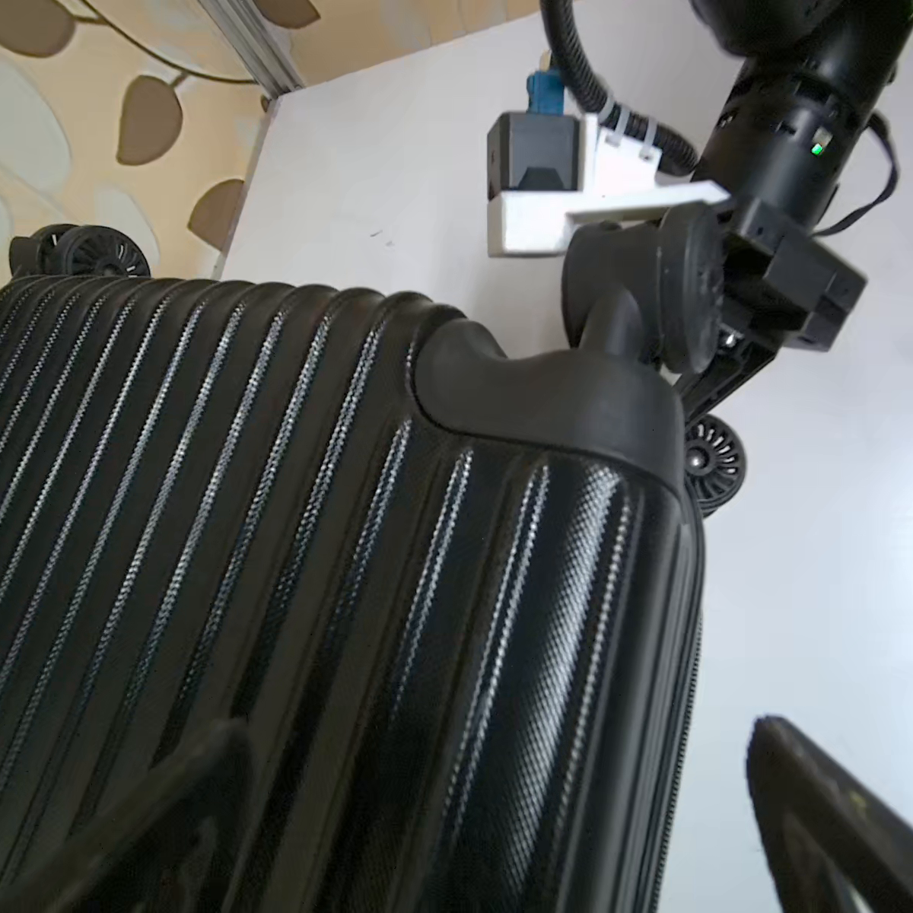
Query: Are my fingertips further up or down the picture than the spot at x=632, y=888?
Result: Up
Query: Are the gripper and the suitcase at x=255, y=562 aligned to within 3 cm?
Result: No
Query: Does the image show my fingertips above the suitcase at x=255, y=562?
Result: No
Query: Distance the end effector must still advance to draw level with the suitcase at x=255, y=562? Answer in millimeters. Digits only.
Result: 55
